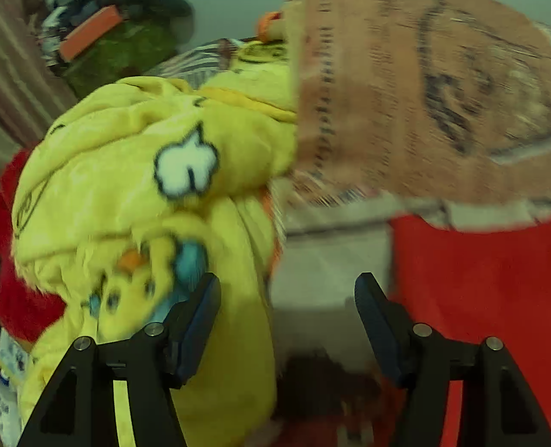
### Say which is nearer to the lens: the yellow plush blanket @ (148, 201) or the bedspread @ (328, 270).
The yellow plush blanket.

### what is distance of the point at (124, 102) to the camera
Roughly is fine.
Maybe 22 centimetres.

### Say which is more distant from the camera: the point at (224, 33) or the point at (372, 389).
That would be the point at (224, 33).

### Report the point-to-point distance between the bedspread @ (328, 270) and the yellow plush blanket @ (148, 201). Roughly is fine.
About 13 centimetres apart.

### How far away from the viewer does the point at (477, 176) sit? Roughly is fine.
Around 18 centimetres.

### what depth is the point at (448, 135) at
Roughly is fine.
Close to 17 centimetres.

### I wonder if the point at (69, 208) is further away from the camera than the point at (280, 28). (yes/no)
No

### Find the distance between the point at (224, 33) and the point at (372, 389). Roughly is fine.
127 centimetres

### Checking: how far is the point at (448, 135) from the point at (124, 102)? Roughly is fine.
Close to 31 centimetres.

